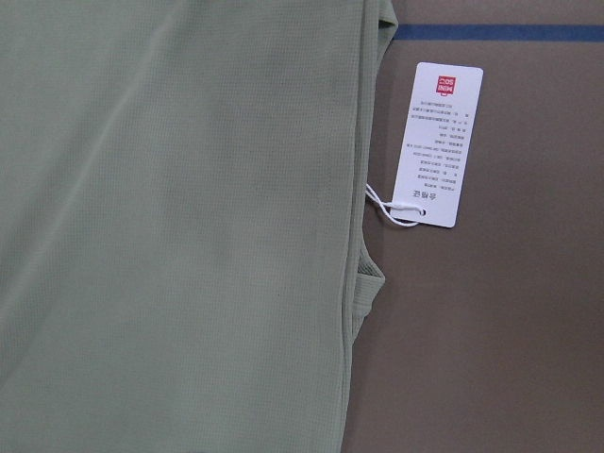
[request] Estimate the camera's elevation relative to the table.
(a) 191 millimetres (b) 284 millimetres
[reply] (b) 284 millimetres
